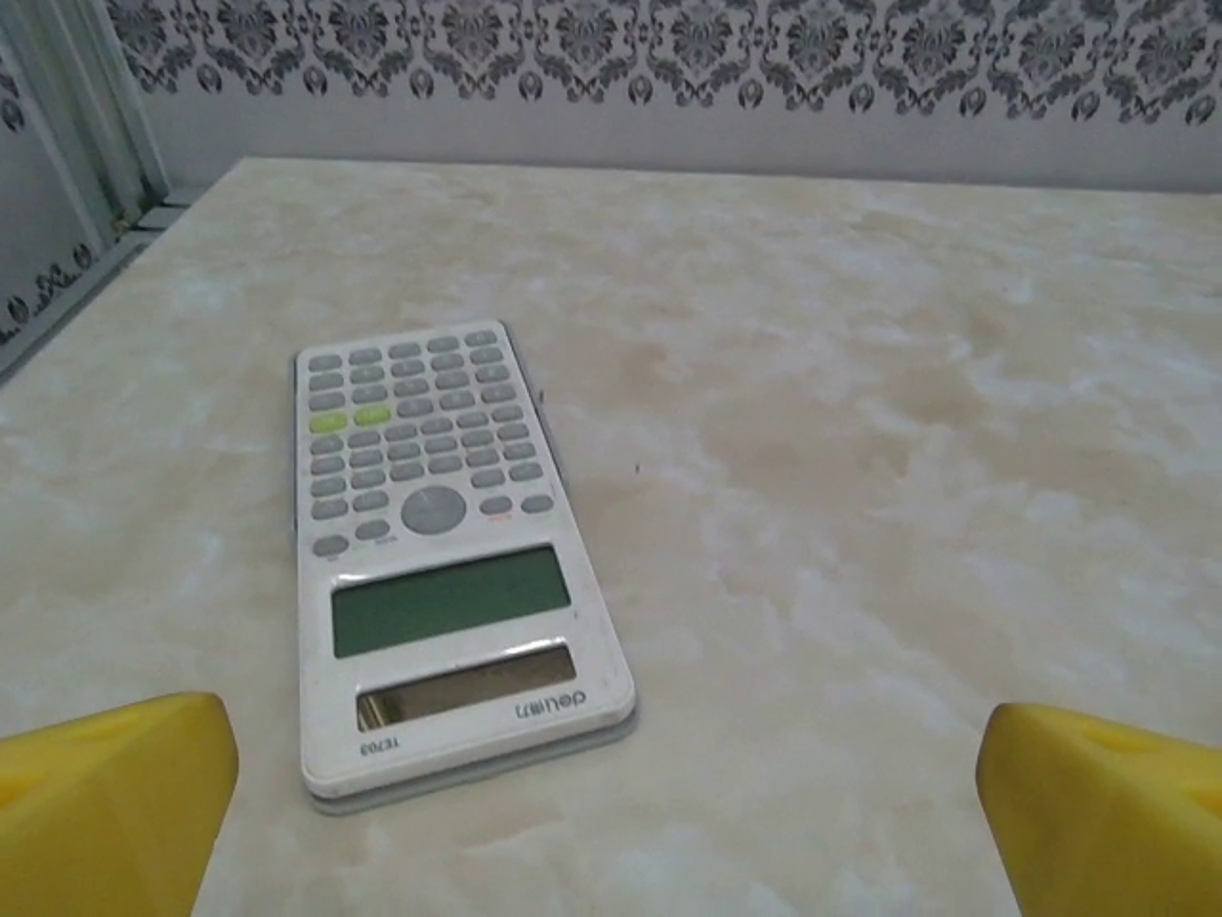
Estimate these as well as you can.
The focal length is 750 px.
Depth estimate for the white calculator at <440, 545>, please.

208 mm

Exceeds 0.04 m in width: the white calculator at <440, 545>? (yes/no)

yes

